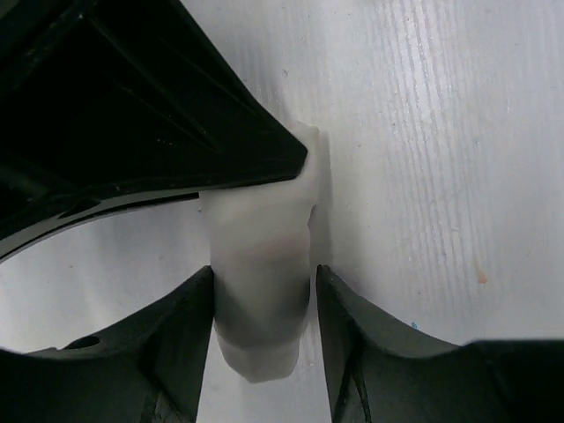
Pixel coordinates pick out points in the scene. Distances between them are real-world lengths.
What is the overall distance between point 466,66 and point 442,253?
0.076 meters

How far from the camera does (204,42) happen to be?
0.102 metres

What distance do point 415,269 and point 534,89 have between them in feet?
0.277

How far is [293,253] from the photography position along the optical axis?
134 millimetres

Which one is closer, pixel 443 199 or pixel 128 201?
pixel 128 201

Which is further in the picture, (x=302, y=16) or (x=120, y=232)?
(x=120, y=232)

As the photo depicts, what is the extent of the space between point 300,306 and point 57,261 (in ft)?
0.446

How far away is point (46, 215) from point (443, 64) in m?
0.144

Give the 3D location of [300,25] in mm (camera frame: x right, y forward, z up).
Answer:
(6, 145, 80)

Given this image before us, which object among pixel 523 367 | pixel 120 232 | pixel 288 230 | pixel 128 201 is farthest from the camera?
pixel 120 232

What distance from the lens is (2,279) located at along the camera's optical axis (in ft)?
0.626

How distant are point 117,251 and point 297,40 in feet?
0.437

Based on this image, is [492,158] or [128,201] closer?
[128,201]

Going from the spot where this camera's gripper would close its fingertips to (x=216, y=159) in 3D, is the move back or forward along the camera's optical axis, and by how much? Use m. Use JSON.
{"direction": "back", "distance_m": 0.042}

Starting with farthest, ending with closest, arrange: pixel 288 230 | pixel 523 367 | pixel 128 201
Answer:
pixel 288 230
pixel 128 201
pixel 523 367

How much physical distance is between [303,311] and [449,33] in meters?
0.127

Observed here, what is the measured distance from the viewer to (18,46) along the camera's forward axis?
0.067m

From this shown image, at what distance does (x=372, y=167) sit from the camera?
14.6 cm

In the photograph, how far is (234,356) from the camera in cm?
14.0

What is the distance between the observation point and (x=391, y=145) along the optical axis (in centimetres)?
14.4

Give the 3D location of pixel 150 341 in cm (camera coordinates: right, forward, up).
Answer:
(-2.9, 7.2, -2.7)

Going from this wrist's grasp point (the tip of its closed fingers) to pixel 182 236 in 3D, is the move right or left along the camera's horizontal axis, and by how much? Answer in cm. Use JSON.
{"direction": "left", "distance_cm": 4.3}

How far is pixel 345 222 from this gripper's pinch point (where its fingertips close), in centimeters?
3.9

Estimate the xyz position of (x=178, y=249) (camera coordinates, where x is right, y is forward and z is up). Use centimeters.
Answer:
(-5.3, 16.8, -1.7)

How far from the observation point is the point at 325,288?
0.118m

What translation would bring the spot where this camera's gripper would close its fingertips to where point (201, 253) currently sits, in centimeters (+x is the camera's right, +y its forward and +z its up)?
(-3.4, 1.8, 0.6)

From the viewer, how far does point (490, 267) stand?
0.143 metres
